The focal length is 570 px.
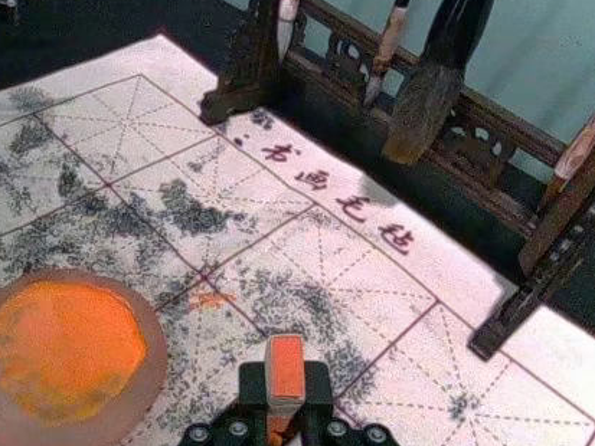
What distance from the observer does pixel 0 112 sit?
15.73 inches

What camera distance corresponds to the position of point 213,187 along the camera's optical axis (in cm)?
38.3

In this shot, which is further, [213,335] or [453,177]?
[453,177]

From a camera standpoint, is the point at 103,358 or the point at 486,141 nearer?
the point at 103,358

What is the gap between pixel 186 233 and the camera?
0.351 metres

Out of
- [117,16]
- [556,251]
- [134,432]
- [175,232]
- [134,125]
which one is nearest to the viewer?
[134,432]

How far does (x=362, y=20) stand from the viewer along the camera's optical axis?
493 millimetres

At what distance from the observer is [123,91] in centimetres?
44.2

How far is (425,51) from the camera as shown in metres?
0.294

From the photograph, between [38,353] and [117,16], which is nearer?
[38,353]

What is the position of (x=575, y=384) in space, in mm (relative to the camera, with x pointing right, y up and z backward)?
(150, -88, -321)

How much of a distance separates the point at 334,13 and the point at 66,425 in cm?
28.2

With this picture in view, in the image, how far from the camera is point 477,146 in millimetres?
327

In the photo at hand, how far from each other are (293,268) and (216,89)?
0.160 meters

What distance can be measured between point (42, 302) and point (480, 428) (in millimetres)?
230

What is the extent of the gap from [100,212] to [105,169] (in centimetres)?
4.0

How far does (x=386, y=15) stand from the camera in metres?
0.476

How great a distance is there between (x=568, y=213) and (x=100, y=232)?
0.261 meters

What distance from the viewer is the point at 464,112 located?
1.050 ft

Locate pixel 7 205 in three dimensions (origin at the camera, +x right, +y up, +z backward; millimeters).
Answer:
(-181, 11, -342)

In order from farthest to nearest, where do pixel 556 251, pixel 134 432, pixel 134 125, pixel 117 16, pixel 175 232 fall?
pixel 117 16 > pixel 134 125 > pixel 175 232 > pixel 556 251 > pixel 134 432

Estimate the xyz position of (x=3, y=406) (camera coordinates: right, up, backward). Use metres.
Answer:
(-0.132, -0.083, -0.248)

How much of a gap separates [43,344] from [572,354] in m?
0.286
